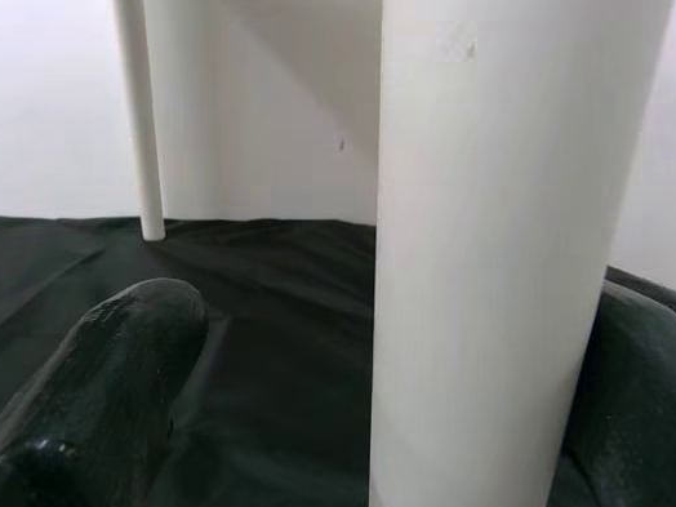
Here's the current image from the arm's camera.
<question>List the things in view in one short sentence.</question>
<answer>A wide white column, a thin white rod, dark gripper fingers, a wrinkled dark sheet and a white wall are in view.</answer>
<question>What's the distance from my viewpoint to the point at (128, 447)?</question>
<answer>6.4 centimeters</answer>
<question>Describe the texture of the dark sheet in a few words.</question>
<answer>Wrinkled, with soft creases</answer>
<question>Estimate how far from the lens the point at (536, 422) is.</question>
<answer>7.5 centimeters</answer>
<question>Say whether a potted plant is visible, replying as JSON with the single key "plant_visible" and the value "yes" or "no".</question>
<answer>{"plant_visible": "no"}</answer>
